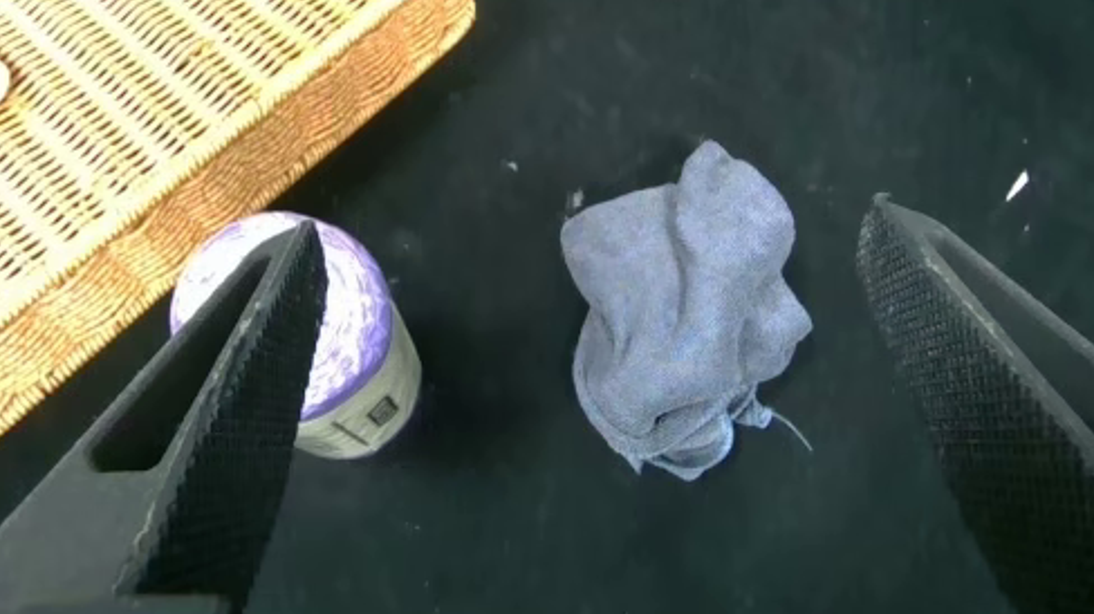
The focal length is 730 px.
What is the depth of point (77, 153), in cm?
32.8
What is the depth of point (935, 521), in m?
0.30
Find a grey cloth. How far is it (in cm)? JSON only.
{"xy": [698, 326], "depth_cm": 26.6}
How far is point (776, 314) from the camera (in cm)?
29.1
